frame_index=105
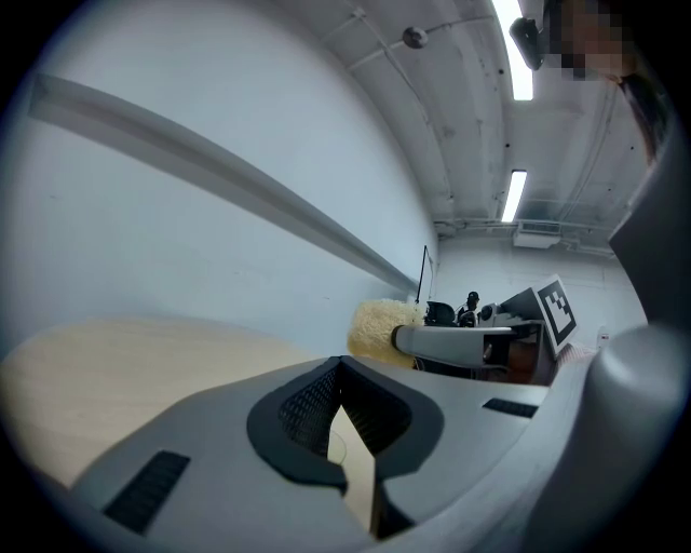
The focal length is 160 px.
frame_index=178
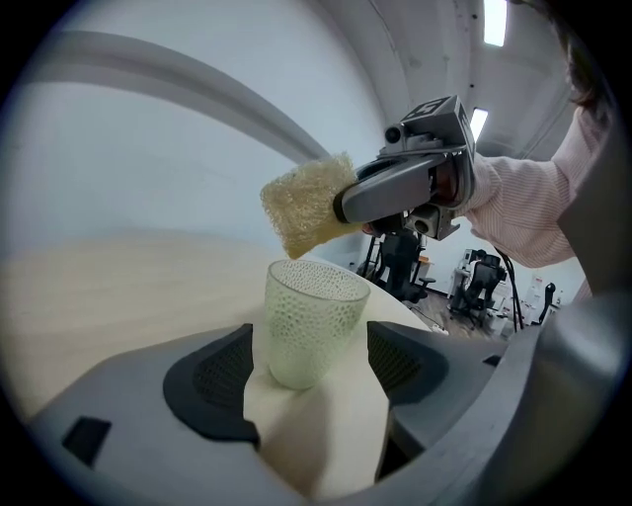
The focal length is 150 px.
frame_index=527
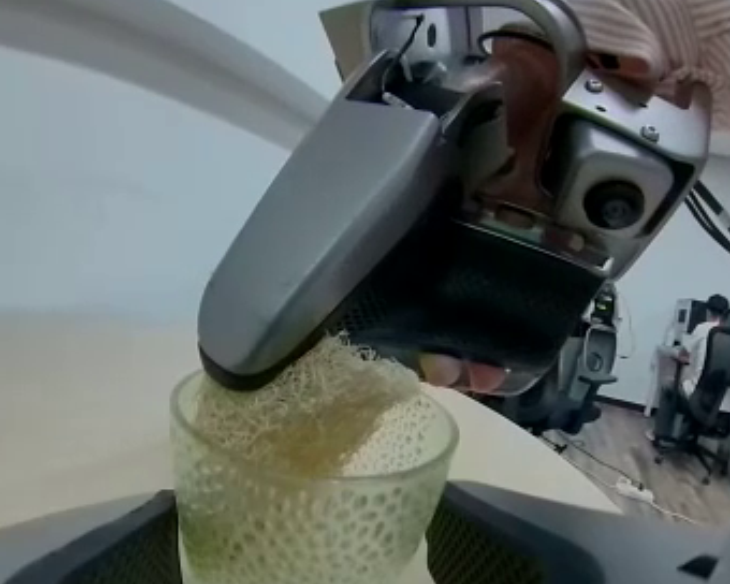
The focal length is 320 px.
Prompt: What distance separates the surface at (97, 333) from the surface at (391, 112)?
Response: 2 ft

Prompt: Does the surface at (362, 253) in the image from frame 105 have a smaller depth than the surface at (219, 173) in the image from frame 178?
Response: No

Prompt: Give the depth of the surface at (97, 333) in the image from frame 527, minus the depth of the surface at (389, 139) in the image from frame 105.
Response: -3 ft

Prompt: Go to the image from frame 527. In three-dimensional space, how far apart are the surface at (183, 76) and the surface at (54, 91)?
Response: 1 ft

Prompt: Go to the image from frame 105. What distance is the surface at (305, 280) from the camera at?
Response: 3 ft

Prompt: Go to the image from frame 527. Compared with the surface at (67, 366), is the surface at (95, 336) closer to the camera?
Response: No

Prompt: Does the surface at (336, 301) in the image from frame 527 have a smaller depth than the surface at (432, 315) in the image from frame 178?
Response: Yes

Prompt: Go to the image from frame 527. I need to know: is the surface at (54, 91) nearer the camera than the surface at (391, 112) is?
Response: No

